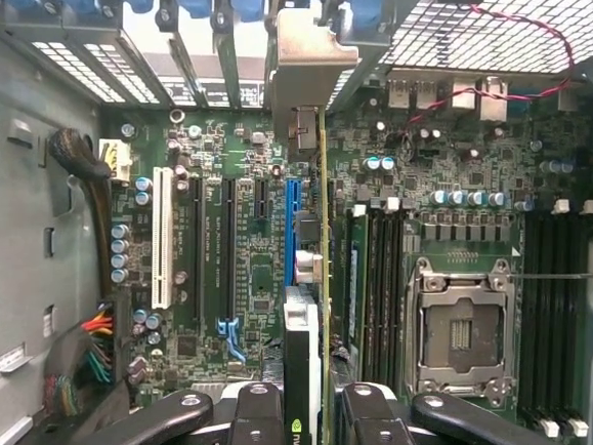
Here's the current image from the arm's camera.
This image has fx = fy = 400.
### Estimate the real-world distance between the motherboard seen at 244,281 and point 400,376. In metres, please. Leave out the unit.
0.123

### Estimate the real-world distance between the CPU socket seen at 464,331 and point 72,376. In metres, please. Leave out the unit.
0.237

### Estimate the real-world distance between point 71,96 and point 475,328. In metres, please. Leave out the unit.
0.285

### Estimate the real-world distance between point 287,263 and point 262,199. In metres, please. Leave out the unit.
0.043

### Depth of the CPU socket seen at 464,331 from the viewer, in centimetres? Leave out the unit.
27.3

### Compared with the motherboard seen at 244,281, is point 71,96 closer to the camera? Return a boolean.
true

